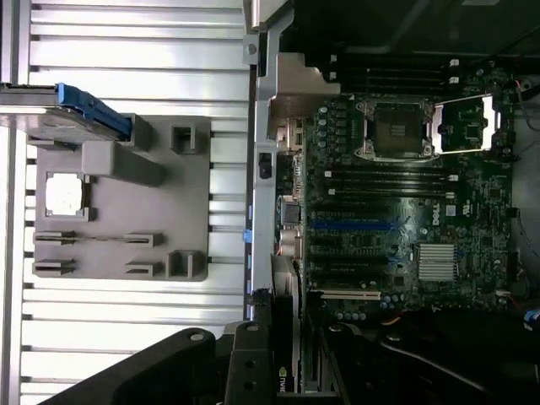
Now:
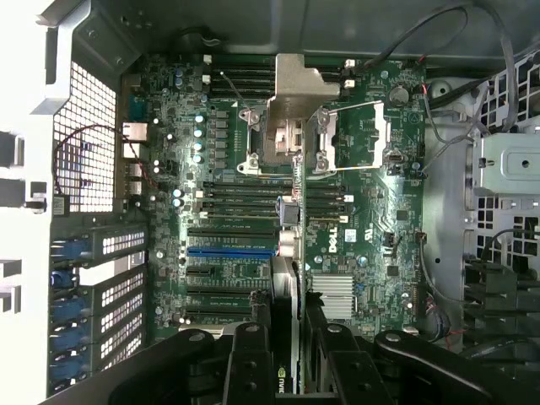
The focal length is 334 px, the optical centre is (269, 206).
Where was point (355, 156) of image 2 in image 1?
[454, 142]
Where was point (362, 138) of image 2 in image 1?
[460, 127]
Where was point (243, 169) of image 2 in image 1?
[360, 153]
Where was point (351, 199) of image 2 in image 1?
[456, 178]
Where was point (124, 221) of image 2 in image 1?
hidden
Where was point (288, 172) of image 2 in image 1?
[399, 155]
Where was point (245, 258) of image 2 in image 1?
[361, 230]
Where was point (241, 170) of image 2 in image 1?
[358, 154]
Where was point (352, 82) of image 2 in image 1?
[457, 78]
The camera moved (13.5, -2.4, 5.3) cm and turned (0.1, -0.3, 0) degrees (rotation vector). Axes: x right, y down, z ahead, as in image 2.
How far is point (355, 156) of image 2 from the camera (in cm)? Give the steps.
Match in image 1: (454, 142)
Lens distortion: small
Corrected for the turn = (454, 142) rotated by (-0.1, 0.3, 0) degrees = (456, 142)
Shift in x = 456 − 355 = 101 px
Pixels from centre = 456 − 269 = 187 px
Depth = (focal length × move right − pixels from centre × move ahead) ÷ shift = (334 × 13.5 − 187 × 5.3) ÷ 101 = (4509 − 991.1) ÷ 101 = 3517.9 ÷ 101 = 34.8 cm
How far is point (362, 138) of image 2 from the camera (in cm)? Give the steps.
Match in image 1: (460, 127)
Lens distortion: small
Corrected for the turn = (460, 127) rotated by (-0.1, 0.3, 0) degrees = (462, 127)
Shift in x = 462 − 362 = 100 px
Pixels from centre = 462 − 269 = 193 px
Depth = (focal length × move right − pixels from centre × move ahead) ÷ shift = (334 × 13.5 − 193 × 5.3) ÷ 100 = (4509 − 1022.9) ÷ 100 = 3486.1 ÷ 100 = 34.9 cm
